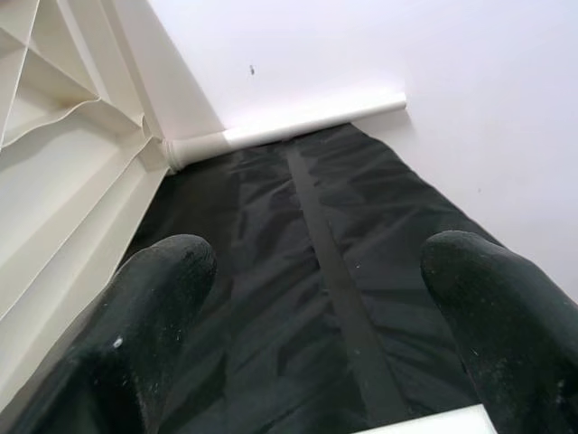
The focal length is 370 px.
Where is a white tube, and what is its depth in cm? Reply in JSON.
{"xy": [185, 151], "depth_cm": 52.2}
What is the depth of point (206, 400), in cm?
19.4
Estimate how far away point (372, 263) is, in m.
0.261
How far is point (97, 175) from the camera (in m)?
0.352
